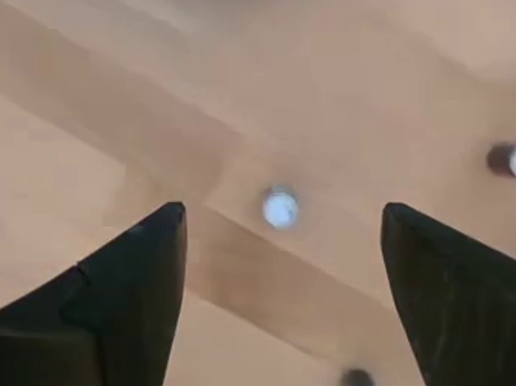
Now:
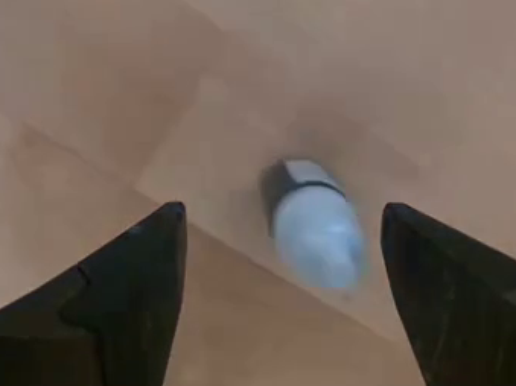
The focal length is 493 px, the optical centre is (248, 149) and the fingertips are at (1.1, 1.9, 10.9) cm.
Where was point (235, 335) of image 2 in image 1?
[258, 277]
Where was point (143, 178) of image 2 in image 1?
[208, 200]
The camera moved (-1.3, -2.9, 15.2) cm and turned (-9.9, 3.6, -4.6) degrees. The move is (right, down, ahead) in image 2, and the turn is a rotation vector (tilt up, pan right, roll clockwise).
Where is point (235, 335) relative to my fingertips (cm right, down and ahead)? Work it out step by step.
Same point in image 1: (258, 277)
Lens distortion: small
Corrected for the turn = (258, 277) rotated by (9.9, -3.6, 4.6) degrees = (220, 188)
Parallax in y = 188 - 335 = -147 px
Pixels from centre = 188 - 149 = 39 px
Depth = (focal length × move down - pixels from centre × move ahead) / parallax = (493 × (-2.9) - 39 × 15.2) / (-147) = (-1429.7 - 592.8) / (-147) = -2022.5 / (-147) = 13.8 cm
Right of the camera = (x - centre x) × depth / focal length = (235 - 248) × 13.8 / 493 = -0.4 cm
Down from the camera = (y - centre y) × depth / focal length = (335 - 149) × 13.8 / 493 = 5.2 cm
From the fingertips = (right, down, depth) - fingertips = (-0.4, 5.2, 13.8) - (1.1, 1.9, 10.9) = (-1.5, 3.3, 2.9) cm
Between the fingers? no
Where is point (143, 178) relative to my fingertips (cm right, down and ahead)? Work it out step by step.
Same point in image 1: (208, 200)
Lens distortion: small
Corrected for the turn = (208, 200) rotated by (9.9, -3.6, 4.6) degrees = (176, 110)
Parallax in y = 110 - 178 = -68 px
Pixels from centre = 110 - 149 = -39 px
Depth = (focal length × move down - pixels from centre × move ahead) / parallax = (493 × (-2.9) - (-39) × 15.2) / (-68) = (-1429.7 - (-592.8)) / (-68) = -836.9 / (-68) = 12.3 cm
Right of the camera = (x - centre x) × depth / focal length = (143 - 248) × 12.3 / 493 = -2.6 cm
Down from the camera = (y - centre y) × depth / focal length = (178 - 149) × 12.3 / 493 = 0.7 cm
From the fingertips = (right, down, depth) - fingertips = (-2.6, 0.7, 12.3) - (1.1, 1.9, 10.9) = (-3.7, -1.2, 1.4) cm
Between the fingers? no
